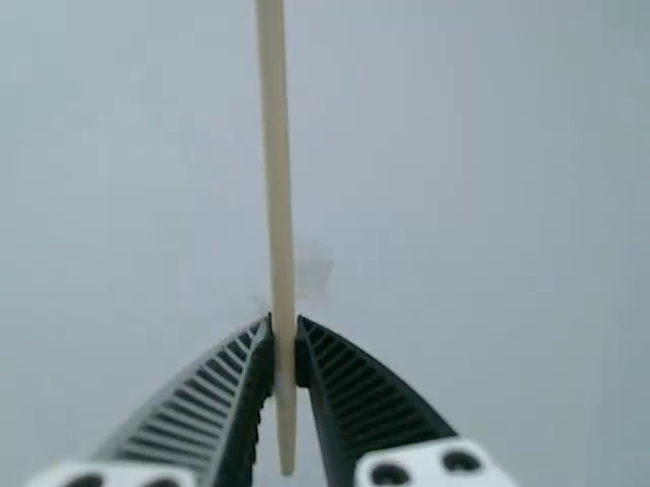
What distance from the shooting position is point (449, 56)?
0.457 m

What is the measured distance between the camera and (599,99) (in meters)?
0.488

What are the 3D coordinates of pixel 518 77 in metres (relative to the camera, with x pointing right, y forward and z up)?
(0.199, 0.470, 0.170)

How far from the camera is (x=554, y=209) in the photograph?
0.471m

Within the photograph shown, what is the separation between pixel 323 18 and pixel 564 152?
0.279 meters

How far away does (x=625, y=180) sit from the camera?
48.9 cm

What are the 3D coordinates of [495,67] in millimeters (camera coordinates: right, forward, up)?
(174, 466, 179)

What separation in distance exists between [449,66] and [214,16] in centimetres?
22.8

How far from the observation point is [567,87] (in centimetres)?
48.1

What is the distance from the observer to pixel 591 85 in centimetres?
48.6

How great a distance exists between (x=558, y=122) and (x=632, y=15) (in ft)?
0.525

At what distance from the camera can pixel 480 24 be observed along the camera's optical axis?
1.527 feet

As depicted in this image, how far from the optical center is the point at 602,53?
490 mm

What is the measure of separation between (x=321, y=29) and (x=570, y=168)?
289 millimetres

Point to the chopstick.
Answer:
[276,203]
